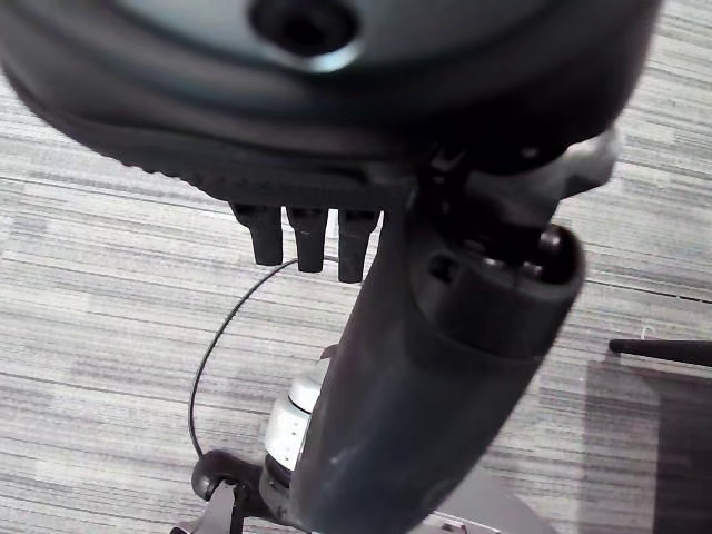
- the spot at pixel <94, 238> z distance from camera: 63.3 centimeters
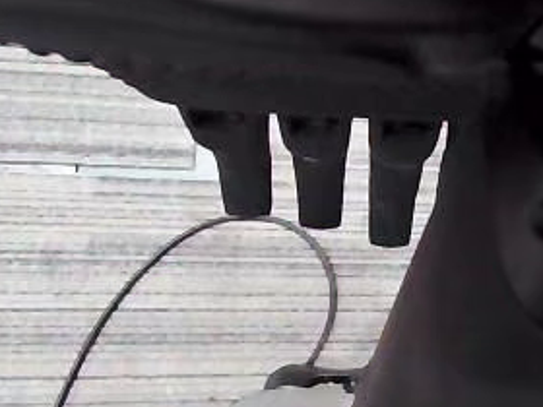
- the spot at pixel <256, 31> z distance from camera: 6.1 centimeters
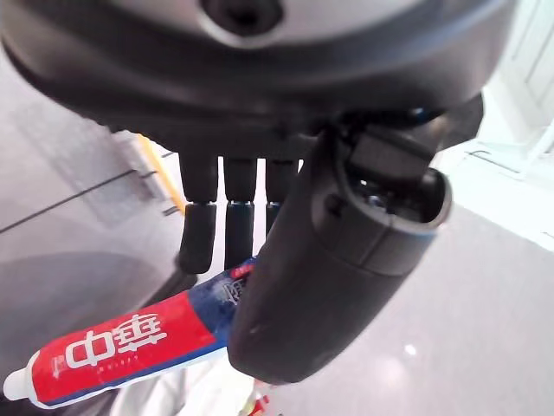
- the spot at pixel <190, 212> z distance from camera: 14.7 centimeters
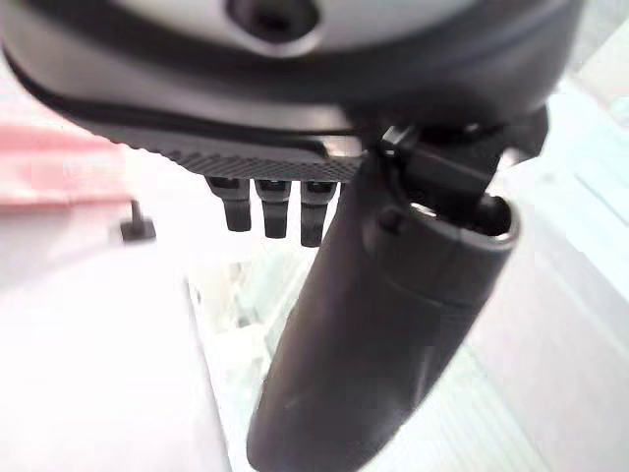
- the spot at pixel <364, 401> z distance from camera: 7.2 centimeters
